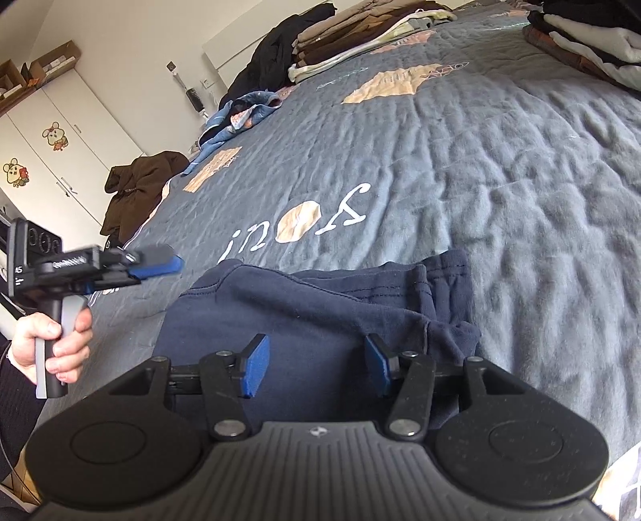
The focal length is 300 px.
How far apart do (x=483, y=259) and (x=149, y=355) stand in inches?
14.45

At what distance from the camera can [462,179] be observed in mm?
229

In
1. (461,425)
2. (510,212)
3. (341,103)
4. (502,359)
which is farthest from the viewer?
(341,103)

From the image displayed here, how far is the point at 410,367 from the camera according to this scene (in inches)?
3.47

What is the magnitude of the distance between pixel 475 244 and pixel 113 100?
110.18 inches

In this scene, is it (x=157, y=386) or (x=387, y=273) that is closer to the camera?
(x=157, y=386)

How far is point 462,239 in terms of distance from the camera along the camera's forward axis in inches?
7.62

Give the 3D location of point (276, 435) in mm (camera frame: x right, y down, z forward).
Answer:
(-9, 36, 58)

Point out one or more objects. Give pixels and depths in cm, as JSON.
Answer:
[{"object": "grey bedspread", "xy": [501, 160], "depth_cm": 21.5}]

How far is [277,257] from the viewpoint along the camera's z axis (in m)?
0.301

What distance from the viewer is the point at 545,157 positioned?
0.185 metres

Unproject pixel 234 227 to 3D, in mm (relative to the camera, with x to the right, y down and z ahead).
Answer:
(-116, -60, 404)

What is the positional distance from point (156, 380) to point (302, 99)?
0.904 m

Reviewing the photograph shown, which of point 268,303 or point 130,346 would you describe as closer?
point 268,303

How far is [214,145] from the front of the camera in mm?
949

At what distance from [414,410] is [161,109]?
8.182 ft

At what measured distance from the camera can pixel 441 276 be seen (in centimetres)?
17.8

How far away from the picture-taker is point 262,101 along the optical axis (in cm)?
95.7
